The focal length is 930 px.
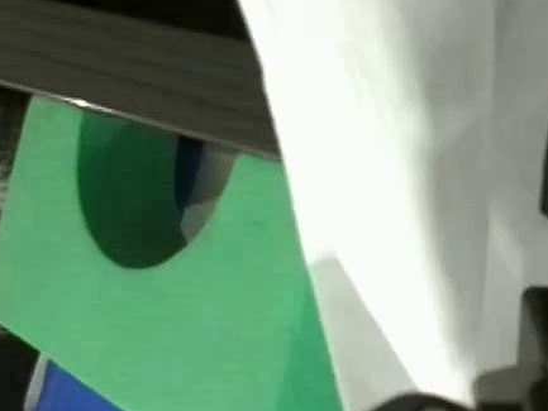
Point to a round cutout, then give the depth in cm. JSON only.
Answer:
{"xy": [136, 200], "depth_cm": 29.9}

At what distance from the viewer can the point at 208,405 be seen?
0.228 m

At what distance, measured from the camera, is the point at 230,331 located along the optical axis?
0.742 ft

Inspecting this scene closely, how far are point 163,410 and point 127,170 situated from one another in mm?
89

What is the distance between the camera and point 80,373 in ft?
0.894

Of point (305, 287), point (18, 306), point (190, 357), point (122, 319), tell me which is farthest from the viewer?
point (18, 306)

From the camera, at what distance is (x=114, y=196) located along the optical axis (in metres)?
0.294

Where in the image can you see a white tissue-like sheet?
[405, 72]

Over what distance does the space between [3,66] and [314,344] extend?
0.118m

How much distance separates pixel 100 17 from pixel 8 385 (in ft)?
1.323

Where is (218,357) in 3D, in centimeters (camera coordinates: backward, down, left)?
(-22.8, 3.7, 1.3)

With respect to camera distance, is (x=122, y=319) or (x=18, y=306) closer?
(x=122, y=319)

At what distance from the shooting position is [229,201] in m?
0.234

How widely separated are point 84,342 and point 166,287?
0.040 meters

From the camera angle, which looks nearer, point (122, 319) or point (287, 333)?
point (287, 333)

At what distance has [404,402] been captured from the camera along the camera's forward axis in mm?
118

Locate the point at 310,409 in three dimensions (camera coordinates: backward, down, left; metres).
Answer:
(-0.216, 0.048, -0.009)

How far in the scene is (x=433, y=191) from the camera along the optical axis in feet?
0.541

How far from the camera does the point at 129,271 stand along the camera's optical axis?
26.2 cm
